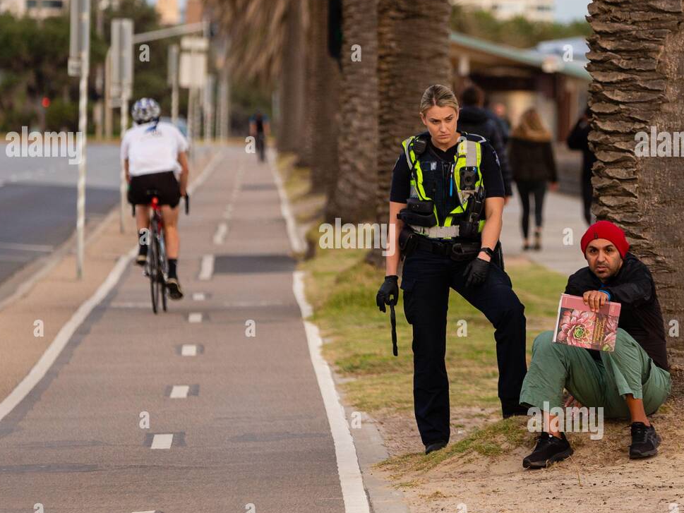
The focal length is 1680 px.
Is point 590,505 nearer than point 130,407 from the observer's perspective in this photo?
Yes

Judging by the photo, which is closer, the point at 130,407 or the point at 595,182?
the point at 595,182

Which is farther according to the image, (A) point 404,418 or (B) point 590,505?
(A) point 404,418

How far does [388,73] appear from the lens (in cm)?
1742

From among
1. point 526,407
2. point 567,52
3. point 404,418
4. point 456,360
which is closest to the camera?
point 526,407

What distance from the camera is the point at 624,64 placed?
8.78 metres

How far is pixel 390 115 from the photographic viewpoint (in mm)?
17399

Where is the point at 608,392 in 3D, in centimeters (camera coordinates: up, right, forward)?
(-66, 129, 812)

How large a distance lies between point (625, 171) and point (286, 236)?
18.0m

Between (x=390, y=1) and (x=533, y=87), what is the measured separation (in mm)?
51204

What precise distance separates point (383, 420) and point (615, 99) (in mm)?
2623

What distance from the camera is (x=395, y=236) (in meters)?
8.75

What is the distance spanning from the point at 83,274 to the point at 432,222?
11.8 metres

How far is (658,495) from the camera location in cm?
743

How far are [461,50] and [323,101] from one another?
24308 mm

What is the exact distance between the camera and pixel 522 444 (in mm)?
8407

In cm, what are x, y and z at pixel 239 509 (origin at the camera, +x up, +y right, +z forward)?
(-115, -46, 762)

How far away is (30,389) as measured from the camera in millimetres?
11583

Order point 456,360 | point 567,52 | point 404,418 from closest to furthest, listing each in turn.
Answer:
point 404,418 < point 456,360 < point 567,52

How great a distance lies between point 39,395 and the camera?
1132cm

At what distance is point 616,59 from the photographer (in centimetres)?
881

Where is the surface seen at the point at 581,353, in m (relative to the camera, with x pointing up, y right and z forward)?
(-0.47, 1.15, 8.03)

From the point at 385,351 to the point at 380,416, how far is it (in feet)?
8.97
